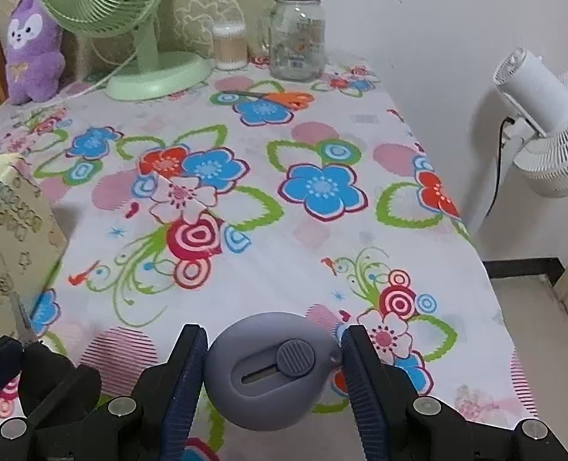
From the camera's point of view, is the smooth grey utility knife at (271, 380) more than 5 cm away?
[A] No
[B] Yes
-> [B]
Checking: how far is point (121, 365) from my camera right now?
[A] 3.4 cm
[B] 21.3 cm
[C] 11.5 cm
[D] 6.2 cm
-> [B]
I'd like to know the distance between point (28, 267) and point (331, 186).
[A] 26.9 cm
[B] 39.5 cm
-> [A]
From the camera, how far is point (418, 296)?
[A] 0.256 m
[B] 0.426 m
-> [A]
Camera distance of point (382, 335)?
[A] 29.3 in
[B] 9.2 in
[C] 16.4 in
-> [B]
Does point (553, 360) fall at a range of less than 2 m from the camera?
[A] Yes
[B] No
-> [A]
